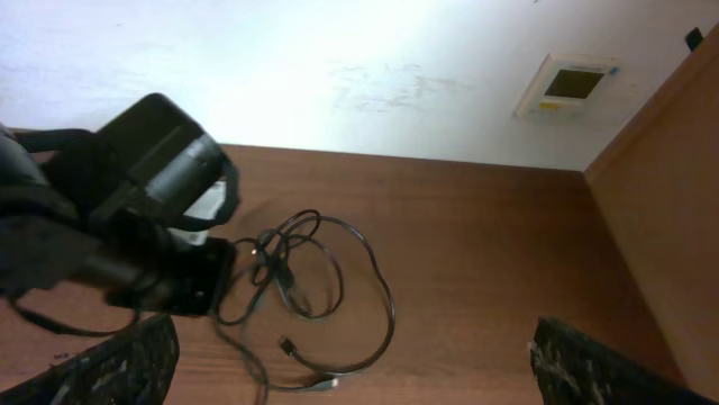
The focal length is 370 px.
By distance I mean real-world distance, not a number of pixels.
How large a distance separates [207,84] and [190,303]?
1.435 ft

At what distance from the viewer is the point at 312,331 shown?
21.06 inches

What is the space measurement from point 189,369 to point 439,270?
406mm

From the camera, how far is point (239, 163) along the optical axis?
2.307 feet

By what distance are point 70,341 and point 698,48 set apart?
1.031 meters

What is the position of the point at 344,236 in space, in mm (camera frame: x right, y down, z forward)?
(-21, 62, 639)

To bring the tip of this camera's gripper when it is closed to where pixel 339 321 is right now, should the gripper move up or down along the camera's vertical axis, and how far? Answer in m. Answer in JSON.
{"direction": "down", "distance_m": 0.145}

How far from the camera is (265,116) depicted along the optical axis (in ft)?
2.214

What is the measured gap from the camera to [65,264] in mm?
179

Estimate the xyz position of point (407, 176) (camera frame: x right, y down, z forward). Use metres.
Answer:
(0.104, -0.052, 0.743)

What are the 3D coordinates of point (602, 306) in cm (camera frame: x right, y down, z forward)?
(42.7, 18.2, 62.5)

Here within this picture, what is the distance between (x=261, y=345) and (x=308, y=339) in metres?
0.067

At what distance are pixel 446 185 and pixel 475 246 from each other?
0.145 metres

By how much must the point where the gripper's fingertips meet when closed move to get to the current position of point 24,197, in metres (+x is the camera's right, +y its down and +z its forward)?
(-0.142, -0.037, 0.060)

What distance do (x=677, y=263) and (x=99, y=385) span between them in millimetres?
791

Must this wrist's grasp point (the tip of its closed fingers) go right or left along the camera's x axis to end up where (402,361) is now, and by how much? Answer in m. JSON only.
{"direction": "right", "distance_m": 0.068}

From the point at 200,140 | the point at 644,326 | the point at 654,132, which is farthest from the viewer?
the point at 654,132

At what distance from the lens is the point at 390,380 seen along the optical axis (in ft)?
1.670

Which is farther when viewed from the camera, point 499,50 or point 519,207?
point 519,207

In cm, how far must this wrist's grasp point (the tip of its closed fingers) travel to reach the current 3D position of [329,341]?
46.7

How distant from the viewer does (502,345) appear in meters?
0.560

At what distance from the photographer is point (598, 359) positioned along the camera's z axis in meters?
0.070

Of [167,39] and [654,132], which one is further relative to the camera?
[654,132]

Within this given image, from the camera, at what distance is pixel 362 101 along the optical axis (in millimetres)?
654

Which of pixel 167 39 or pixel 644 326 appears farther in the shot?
pixel 644 326

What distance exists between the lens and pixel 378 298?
1.898ft

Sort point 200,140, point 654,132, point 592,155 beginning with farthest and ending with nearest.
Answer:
point 592,155 → point 654,132 → point 200,140
